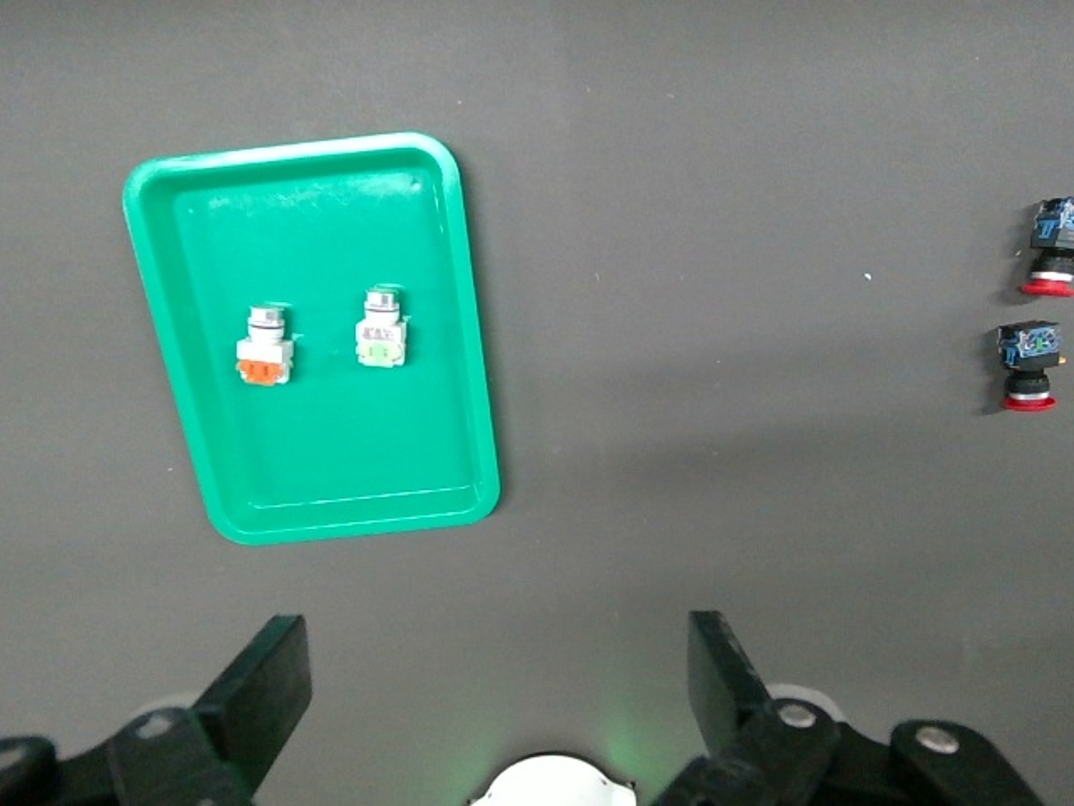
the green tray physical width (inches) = 10.4
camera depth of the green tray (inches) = 23.4
